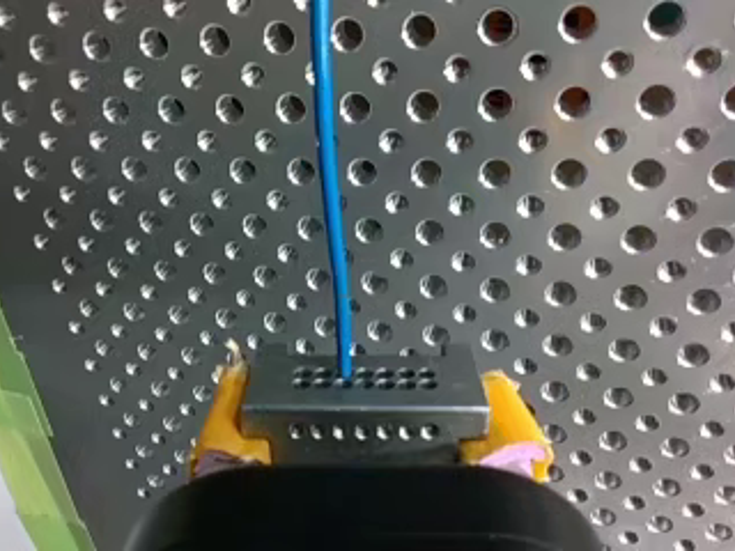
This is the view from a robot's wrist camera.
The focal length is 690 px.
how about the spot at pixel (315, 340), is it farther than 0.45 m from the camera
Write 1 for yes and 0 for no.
0

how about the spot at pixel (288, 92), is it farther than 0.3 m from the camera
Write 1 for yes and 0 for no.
0

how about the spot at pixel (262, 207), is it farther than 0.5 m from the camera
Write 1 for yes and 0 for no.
0

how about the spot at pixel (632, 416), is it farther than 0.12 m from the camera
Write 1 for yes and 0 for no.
1

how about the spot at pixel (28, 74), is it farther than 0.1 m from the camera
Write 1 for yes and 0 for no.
1

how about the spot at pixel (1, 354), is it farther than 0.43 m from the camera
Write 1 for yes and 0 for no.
0

